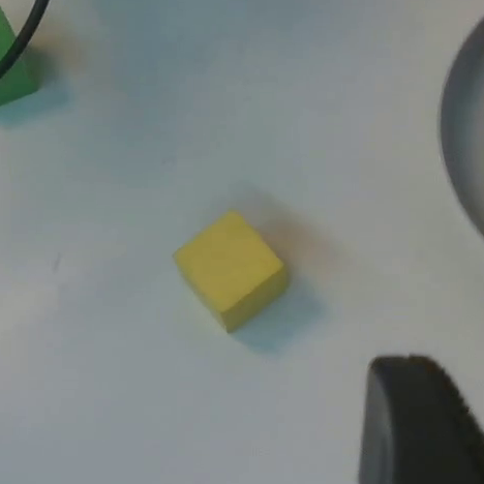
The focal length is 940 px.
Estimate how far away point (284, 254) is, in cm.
43.3
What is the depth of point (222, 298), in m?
0.393
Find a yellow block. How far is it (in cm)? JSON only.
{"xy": [232, 269], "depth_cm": 39.7}
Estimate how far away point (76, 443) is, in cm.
41.6
